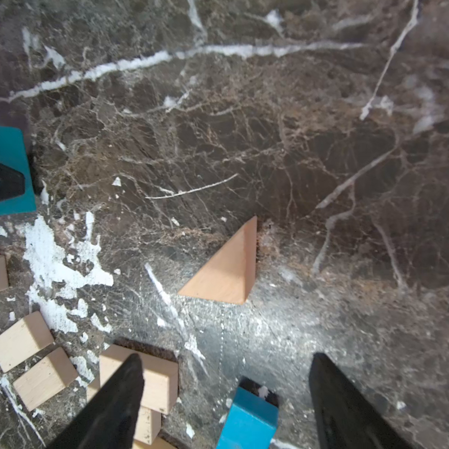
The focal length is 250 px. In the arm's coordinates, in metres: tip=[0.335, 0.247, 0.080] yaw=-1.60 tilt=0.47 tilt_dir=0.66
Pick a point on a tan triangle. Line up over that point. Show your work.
Tan triangle: at (228, 272)
Spot straight below the gripper: (259, 299)
Error right in the image ≈ -0.011 m
Error up in the image ≈ 0.024 m
Image right, in the arm's axes = (cos(yaw), sin(yaw)) = (cos(-1.60), sin(-1.60)) = (-0.029, -1.000)
Image up, in the arm's axes = (-sin(yaw), cos(yaw)) = (1.000, -0.029)
Move = error right × image right + error up × image up = -0.011 × (-0.029, -1.000) + 0.024 × (1.000, -0.029) = (0.024, 0.010) m
Goal = tip + move = (0.335, 0.247) + (0.024, 0.010) = (0.359, 0.257) m
Length of the move = √(0.024² + 0.010²) = 0.026 m
Lined up before the move (within 0.02 m)? 0.026 ≥ 0.02, so no
